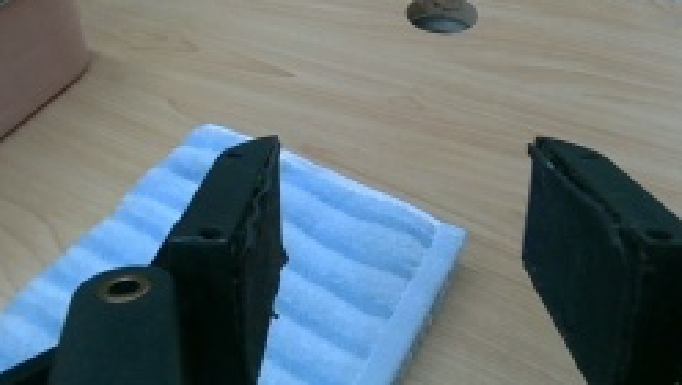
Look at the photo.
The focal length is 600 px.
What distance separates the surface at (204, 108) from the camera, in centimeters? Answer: Roughly 34.7 centimeters.
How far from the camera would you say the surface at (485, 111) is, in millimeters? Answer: The surface at (485, 111) sits about 338 millimeters away.
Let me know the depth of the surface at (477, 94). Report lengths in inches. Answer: I'd estimate 13.6 inches.
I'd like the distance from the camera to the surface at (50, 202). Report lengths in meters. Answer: The surface at (50, 202) sits about 0.303 meters away.
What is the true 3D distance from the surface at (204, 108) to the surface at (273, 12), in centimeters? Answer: Around 10.6 centimeters, point to point.
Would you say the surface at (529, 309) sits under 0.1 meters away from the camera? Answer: No
